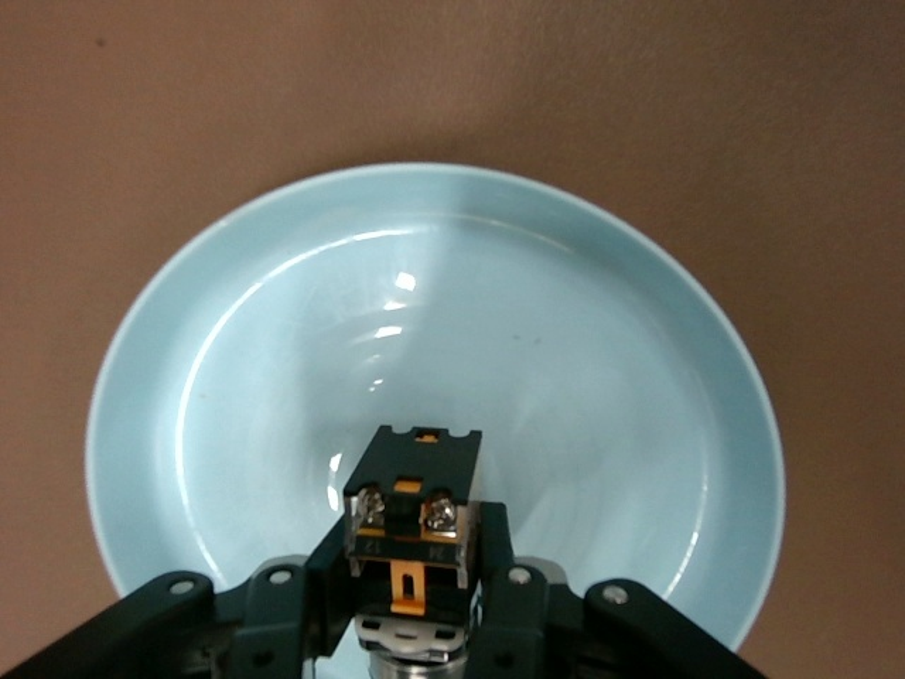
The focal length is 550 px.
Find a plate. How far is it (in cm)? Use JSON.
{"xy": [457, 297], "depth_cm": 14.4}
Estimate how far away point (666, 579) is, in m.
0.16
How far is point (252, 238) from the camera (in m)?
0.14
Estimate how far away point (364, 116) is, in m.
0.14
